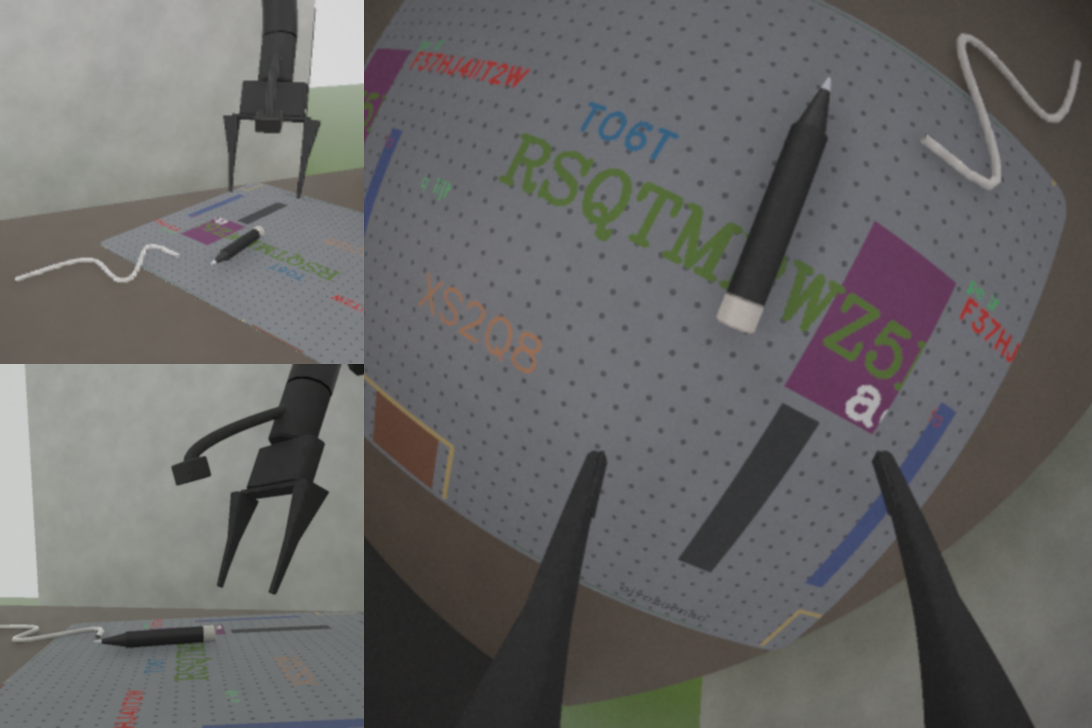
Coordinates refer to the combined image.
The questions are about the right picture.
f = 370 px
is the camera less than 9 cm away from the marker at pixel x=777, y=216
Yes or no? No.
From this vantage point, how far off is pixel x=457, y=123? Looks like 14.4 cm.
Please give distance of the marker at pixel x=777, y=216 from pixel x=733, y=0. My estimate is 13.9 cm.
